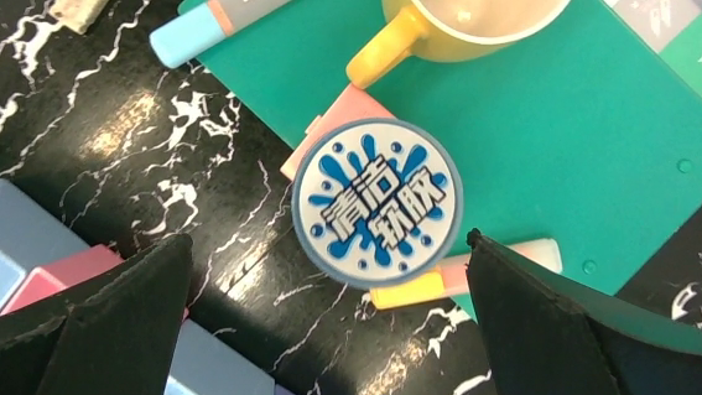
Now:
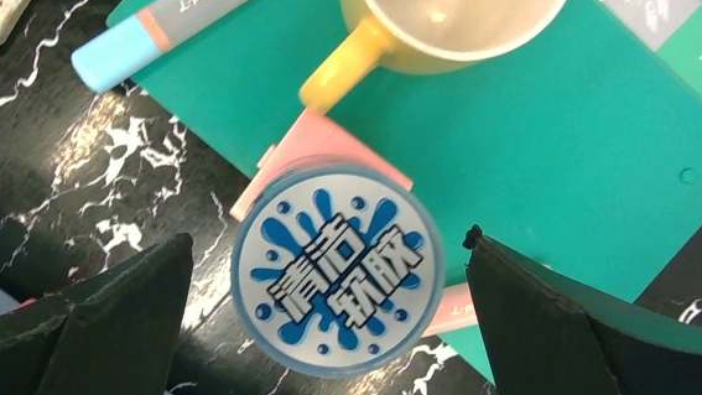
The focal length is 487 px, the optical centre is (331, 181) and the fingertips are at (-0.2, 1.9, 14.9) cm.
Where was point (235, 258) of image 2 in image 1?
[297, 186]
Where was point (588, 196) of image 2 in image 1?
[592, 179]
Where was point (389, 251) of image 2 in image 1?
[419, 188]
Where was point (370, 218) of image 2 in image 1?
[405, 160]
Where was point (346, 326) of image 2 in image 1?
[381, 246]
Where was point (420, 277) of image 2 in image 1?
[442, 210]
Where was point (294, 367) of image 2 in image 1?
[337, 278]
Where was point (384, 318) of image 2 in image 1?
[412, 242]
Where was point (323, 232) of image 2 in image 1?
[367, 169]
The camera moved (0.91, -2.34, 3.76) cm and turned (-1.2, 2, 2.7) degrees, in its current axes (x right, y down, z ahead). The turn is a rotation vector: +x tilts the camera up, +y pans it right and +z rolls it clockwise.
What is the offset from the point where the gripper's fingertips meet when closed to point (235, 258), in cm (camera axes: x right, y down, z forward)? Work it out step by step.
In image 1: (297, 186)
Lens distortion: small
With the camera's turn undone = (297, 186) rotated by (1.2, -2, -2.7) degrees = (280, 178)
Shift in y = 178 - 258 = -80 px
Pixels from centre = 178 - 181 = -3 px
Depth = (focal length * move down - pixels from centre * move ahead) / shift = (487 * (-2.34) - (-3) * 3.76) / (-80) = (-1139.58 - (-11.28)) / (-80) = -1128.3 / (-80) = 14.1 cm
Right of the camera = (x - centre x) * depth / focal length = (235 - 331) * 14.1 / 487 = -2.8 cm
Down from the camera = (y - centre y) * depth / focal length = (258 - 181) * 14.1 / 487 = 2.2 cm
Offset = (right, down, depth) - fingertips = (-2.8, 2.2, 14.1) - (-0.2, 1.9, 14.9) = (-2.6, 0.3, -0.8) cm
Between the fingers? maybe
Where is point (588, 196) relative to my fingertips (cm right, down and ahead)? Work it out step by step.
In image 1: (592, 179)
Lens distortion: small
With the camera's turn undone = (592, 179) rotated by (1.2, -2, -2.7) degrees = (570, 157)
Shift in y = 157 - 196 = -39 px
Pixels from centre = 157 - 181 = -24 px
Depth = (focal length * move down - pixels from centre * move ahead) / shift = (487 * (-2.34) - (-24) * 3.76) / (-39) = (-1139.58 - (-90.24)) / (-39) = -1049.34 / (-39) = 26.9 cm
Right of the camera = (x - centre x) * depth / focal length = (588 - 331) * 26.9 / 487 = 14.2 cm
Down from the camera = (y - centre y) * depth / focal length = (196 - 181) * 26.9 / 487 = 0.8 cm
Offset = (right, down, depth) - fingertips = (14.2, 0.8, 26.9) - (-0.2, 1.9, 14.9) = (14.4, -1.1, 12.0) cm
Between the fingers? no
